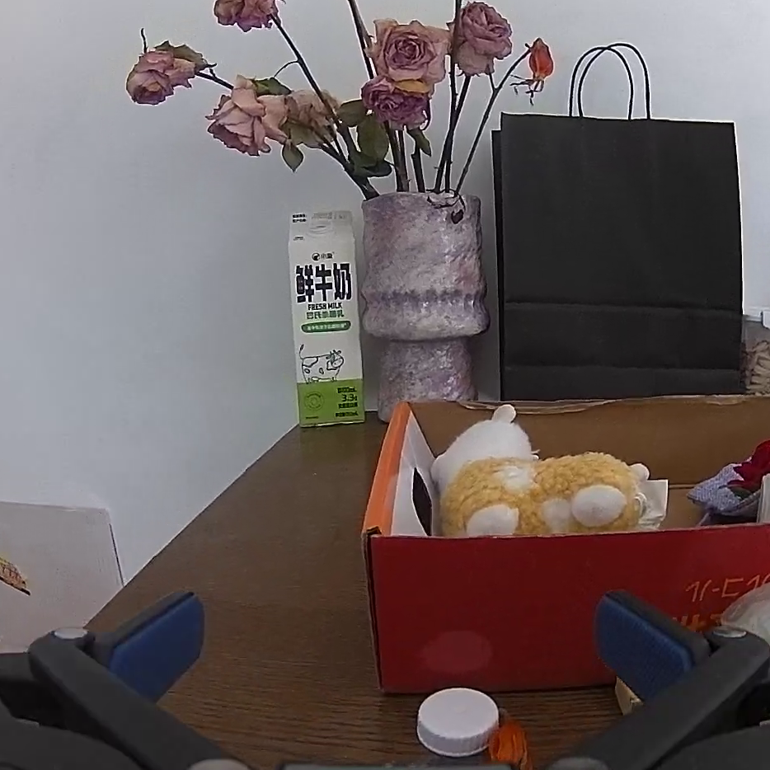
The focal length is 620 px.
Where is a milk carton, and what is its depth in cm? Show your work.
Location: (325, 321)
Edge pixels: (293, 320), (358, 317)
Span in the image = sqrt((358 - 293)^2 + (320 - 317)^2) = 65 px
Actual span ≈ 6.8 cm
Distance = focal length * actual span / span in the image = 620 * 6.8 / 65 = 64.9 cm
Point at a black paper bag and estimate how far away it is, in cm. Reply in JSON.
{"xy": [617, 264], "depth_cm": 56.8}
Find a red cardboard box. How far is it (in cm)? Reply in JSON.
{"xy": [529, 599], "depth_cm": 20.9}
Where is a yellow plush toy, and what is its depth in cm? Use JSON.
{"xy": [538, 500], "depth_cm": 28.7}
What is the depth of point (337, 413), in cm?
66.0
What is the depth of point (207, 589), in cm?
32.1
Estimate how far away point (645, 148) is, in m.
0.538
